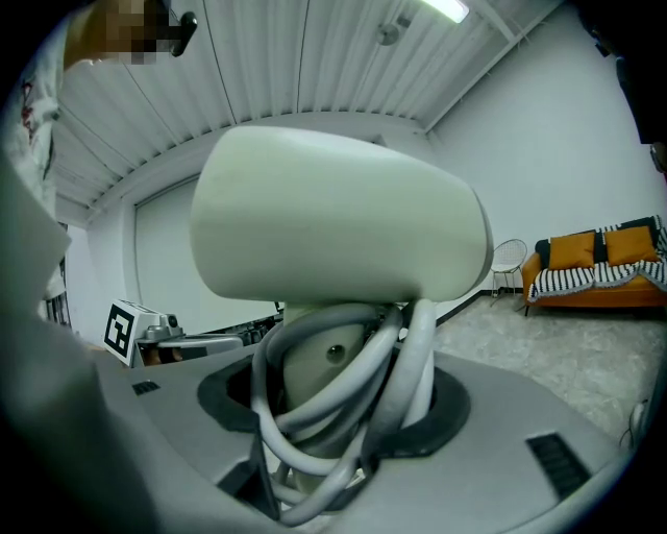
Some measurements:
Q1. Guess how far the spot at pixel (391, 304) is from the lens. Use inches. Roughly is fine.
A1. About 4 in.

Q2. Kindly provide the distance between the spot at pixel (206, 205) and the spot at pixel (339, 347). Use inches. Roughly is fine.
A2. Close to 4 in.

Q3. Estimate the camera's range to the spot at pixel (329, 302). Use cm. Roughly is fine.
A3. Maybe 8 cm.

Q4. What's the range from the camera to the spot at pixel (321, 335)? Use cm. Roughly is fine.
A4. Looks like 8 cm.

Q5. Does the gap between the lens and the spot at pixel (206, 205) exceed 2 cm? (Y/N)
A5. Y.

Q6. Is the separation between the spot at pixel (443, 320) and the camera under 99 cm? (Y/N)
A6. N.

